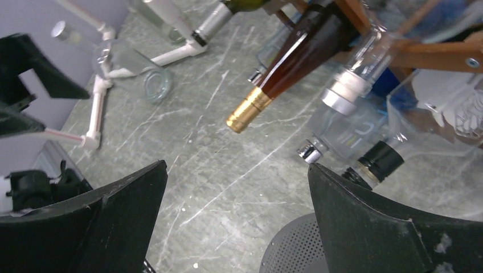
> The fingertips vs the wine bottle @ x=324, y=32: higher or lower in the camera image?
lower
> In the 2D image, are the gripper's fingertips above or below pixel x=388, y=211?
above
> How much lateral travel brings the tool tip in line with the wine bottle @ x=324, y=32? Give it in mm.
right: 93
